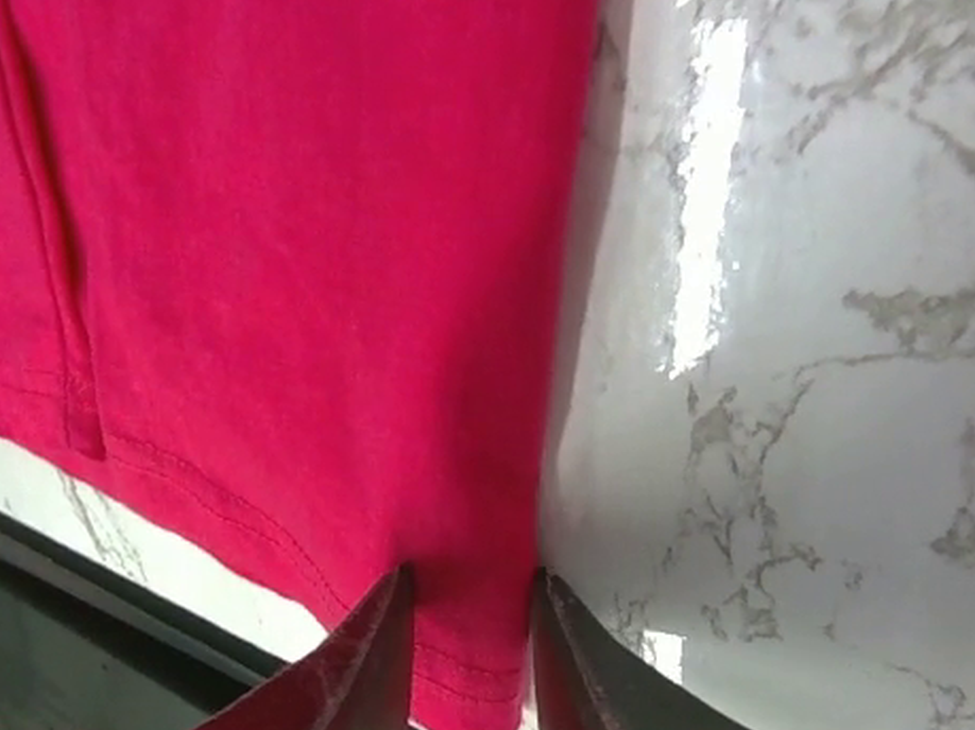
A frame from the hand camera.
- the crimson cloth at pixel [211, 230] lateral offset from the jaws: 4.9 centimeters to the left
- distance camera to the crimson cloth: 15.6 centimeters
